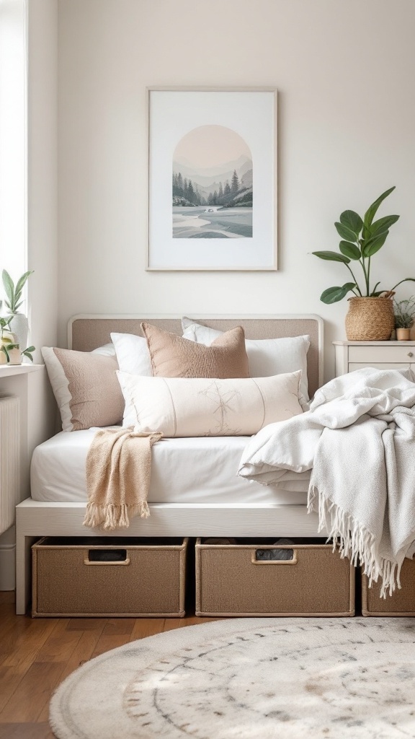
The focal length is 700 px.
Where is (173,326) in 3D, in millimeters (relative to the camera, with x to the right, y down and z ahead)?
(-164, -210, 3441)

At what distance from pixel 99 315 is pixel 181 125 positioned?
1011 millimetres

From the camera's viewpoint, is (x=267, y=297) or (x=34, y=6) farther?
(x=267, y=297)

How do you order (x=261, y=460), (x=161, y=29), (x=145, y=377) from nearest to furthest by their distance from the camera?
(x=261, y=460) < (x=145, y=377) < (x=161, y=29)

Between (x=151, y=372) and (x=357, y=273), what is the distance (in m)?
1.19

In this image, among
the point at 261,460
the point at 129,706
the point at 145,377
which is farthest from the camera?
the point at 145,377

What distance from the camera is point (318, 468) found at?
90.1 inches

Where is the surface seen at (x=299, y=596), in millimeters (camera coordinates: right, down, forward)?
(313, 773, 2395)

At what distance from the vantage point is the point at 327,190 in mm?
3498

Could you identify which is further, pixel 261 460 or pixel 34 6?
pixel 34 6

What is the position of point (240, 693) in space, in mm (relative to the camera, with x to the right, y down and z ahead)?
(84, 827, 1794)

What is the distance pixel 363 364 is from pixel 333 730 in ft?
6.18

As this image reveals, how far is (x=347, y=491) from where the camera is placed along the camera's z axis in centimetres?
225

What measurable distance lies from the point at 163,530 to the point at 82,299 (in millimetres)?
1455

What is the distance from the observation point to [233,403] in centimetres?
272

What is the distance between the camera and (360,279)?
3.53 m

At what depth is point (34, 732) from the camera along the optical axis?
1.66m

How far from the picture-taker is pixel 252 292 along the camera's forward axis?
3.51 m

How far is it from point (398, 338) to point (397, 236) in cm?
54

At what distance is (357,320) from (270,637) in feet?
5.30

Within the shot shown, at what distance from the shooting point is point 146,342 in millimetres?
3152

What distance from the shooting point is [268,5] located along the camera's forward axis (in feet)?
11.3

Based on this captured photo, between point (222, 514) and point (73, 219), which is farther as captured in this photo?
point (73, 219)
